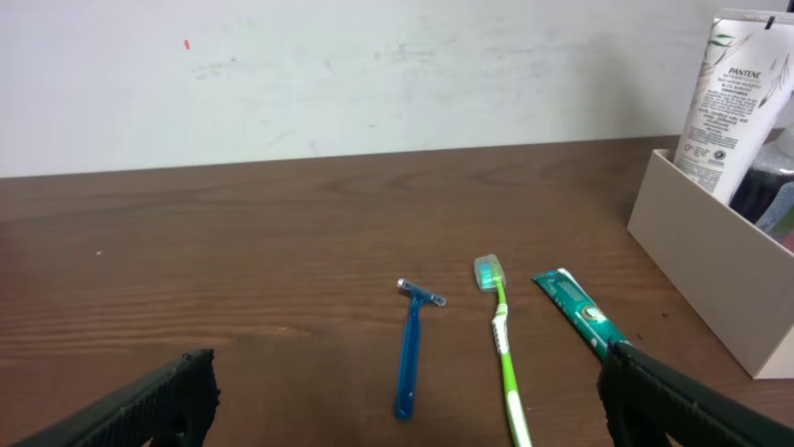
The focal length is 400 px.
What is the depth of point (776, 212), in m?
0.343
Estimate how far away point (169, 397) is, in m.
0.081
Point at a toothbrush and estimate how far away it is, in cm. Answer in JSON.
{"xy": [489, 273], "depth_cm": 35.9}
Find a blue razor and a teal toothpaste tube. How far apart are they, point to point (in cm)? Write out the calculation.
Blue razor: at (423, 297), depth ≈ 34.9 cm
Teal toothpaste tube: at (597, 329), depth ≈ 29.7 cm
Difference in the image plane ≈ 12.7 cm
Depth difference = 34.9 − 29.7 = 5.2 cm
Distance = √(difference in the image plane² + depth difference²) = √(12.7² + 5.2²) = 13.7 cm
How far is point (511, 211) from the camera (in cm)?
47.2
